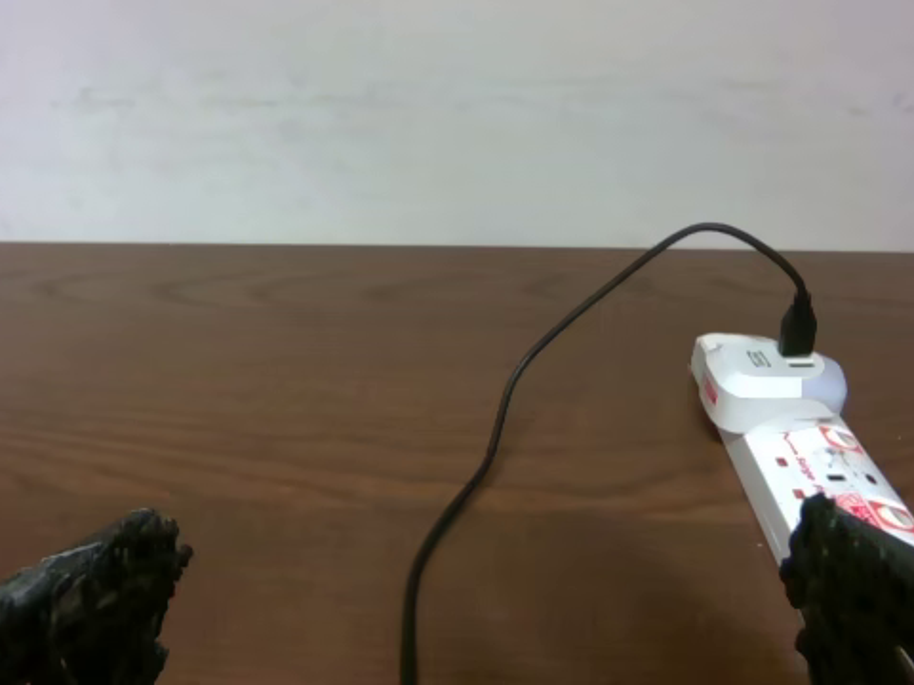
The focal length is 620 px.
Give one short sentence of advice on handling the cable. Grip it by the rigid plug rather than pulling on the cord.
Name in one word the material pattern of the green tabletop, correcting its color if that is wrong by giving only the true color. Brown
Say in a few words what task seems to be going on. Plugging or unplugging a charging cable
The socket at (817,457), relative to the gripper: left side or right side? right
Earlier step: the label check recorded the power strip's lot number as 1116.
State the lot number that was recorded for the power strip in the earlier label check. The recorded lot number was 1116.
